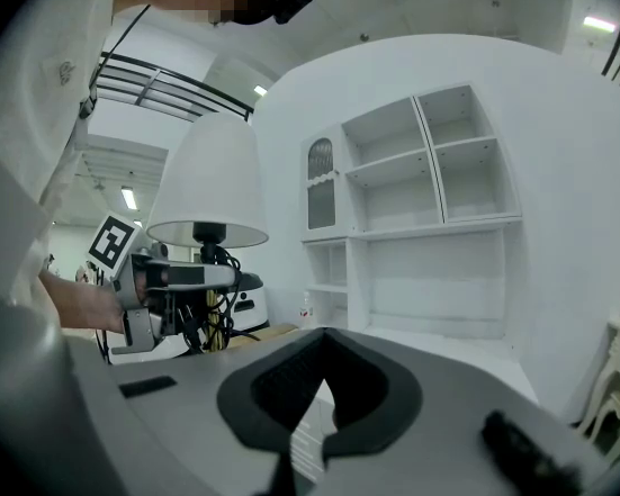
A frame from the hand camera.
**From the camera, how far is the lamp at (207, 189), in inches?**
The camera is 6.3 inches from the lamp at (207, 189).

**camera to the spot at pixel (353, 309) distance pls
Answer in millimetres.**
Close to 782 millimetres.

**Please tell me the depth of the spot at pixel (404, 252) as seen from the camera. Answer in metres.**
0.819 metres or so.

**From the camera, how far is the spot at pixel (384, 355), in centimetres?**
I'd say 6.7 centimetres.

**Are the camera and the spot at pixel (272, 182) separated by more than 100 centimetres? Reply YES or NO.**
YES.

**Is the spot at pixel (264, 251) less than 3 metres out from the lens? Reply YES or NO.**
YES.

